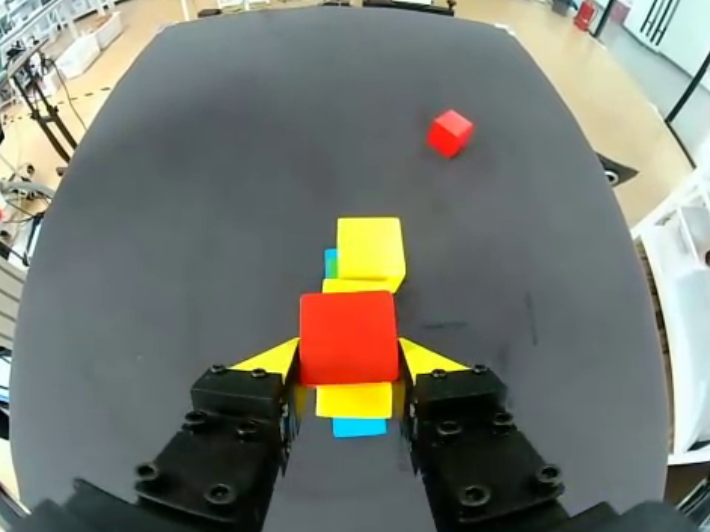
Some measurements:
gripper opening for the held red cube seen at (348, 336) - 1.3 in
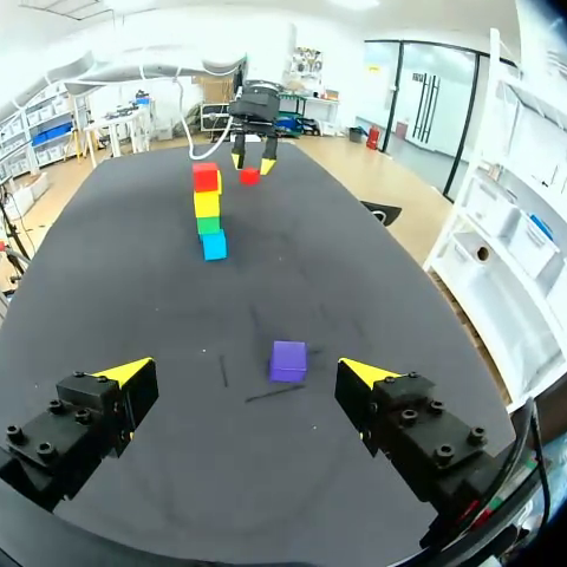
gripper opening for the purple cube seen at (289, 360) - 1.3 in
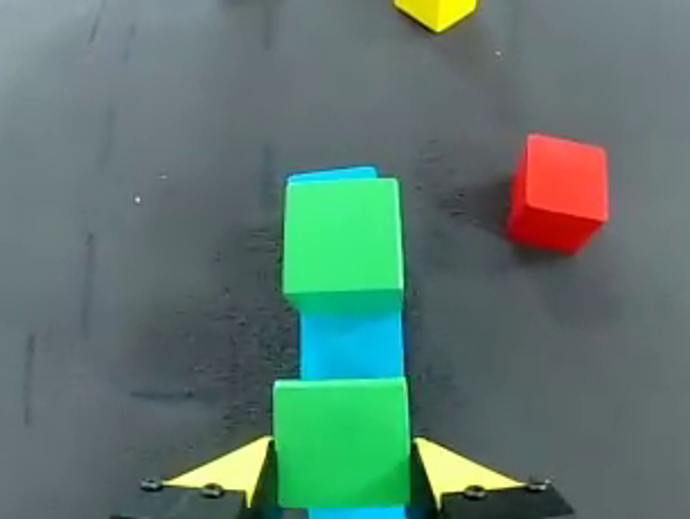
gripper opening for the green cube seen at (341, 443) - 1.2 in
